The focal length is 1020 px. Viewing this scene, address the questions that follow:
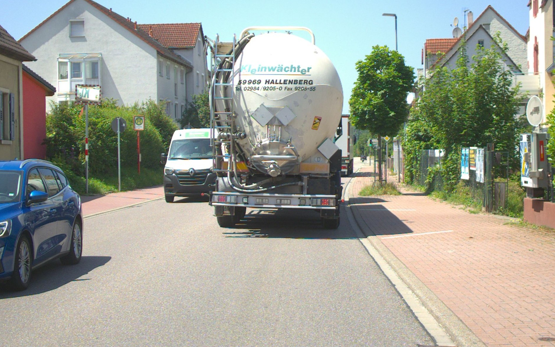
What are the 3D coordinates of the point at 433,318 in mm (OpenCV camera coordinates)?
(1493, 1372, 9688)

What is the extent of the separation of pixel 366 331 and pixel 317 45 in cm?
1008

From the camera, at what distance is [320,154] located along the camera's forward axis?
18.6 metres

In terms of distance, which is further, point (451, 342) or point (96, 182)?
point (96, 182)

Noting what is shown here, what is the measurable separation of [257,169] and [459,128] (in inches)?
511

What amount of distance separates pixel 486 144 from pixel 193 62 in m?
48.9

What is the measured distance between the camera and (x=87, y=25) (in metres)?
70.3

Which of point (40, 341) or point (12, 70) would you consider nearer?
point (40, 341)

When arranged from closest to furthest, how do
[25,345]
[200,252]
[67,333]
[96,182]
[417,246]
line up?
[25,345]
[67,333]
[200,252]
[417,246]
[96,182]

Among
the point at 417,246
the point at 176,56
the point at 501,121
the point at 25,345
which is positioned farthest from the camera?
the point at 176,56

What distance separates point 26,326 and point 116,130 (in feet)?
105

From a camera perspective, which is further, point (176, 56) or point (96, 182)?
point (176, 56)

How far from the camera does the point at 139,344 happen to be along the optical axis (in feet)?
27.1

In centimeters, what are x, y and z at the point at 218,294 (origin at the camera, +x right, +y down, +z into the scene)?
(-65, 132, 1111)

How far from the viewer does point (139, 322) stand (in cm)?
924

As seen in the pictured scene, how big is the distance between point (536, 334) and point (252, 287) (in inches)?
162

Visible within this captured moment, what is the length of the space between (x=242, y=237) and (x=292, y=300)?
26.0ft

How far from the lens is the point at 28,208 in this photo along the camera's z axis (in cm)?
1189

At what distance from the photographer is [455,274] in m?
12.7

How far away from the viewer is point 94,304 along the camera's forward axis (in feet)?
34.0

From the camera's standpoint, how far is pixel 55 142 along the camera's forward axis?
38222 millimetres

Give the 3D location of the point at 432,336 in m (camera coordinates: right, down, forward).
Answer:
(1.36, 1.41, 8.89)

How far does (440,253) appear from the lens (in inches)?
610
